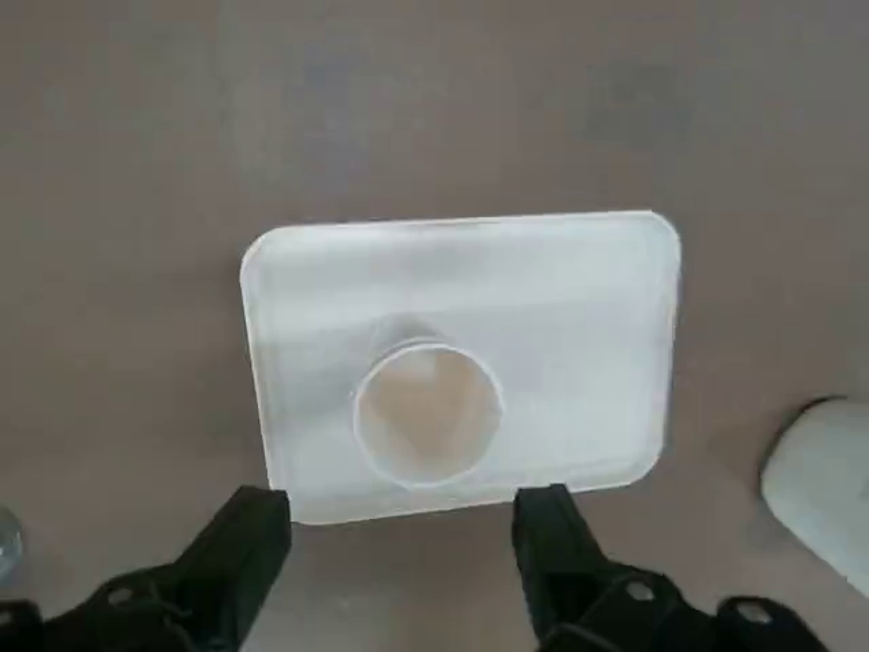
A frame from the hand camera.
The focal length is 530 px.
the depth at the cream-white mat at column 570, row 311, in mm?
Looks like 384 mm.
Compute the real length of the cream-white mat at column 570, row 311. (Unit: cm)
Roughly 31.1 cm at its longest.
